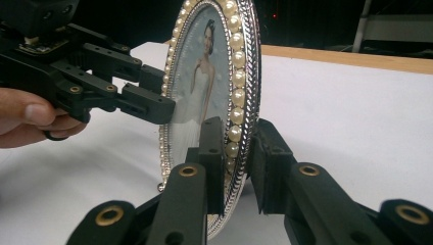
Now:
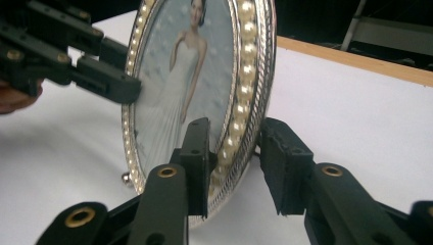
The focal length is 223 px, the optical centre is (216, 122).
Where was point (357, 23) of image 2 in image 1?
[366, 22]
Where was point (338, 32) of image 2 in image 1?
[347, 34]
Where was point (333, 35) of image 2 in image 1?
[342, 37]
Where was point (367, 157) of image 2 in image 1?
[382, 153]
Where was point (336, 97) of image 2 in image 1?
[345, 98]
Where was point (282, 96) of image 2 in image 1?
[291, 103]
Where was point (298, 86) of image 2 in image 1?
[306, 91]
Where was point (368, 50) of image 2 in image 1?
[382, 47]
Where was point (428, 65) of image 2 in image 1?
out of view
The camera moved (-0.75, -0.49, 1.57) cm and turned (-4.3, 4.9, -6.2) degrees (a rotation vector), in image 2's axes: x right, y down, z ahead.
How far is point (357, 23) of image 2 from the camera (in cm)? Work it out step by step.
Same point in image 1: (366, 22)
Lens distortion: small
Without the rotation = (366, 22) rotated by (4.3, -4.9, 6.2) degrees = (355, 23)
Disparity in x = 355 - 357 = -2 px, too small to triangulate
Depth by eye ≈ 147.2 cm
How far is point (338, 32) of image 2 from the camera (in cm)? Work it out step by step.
Same point in image 1: (347, 34)
Lens distortion: small
Without the rotation = (347, 34) rotated by (4.3, -4.9, 6.2) degrees = (335, 32)
Disparity in x = 335 - 338 = -3 px, too small to triangulate
Depth by eye ≈ 155.8 cm
